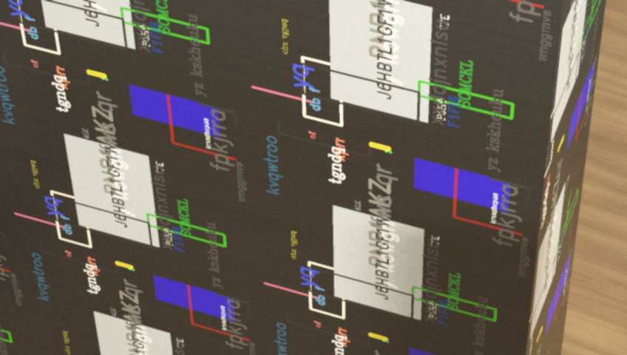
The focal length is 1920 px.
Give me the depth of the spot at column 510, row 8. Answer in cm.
41.0 cm

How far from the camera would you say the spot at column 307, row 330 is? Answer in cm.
52.2 cm

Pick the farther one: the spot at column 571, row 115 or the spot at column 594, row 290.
the spot at column 594, row 290

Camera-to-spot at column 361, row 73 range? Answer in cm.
44.1 cm

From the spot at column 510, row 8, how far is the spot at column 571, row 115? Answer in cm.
5.9 cm

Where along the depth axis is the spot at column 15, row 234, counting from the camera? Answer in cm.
53.9 cm

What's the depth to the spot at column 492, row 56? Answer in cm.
42.2 cm

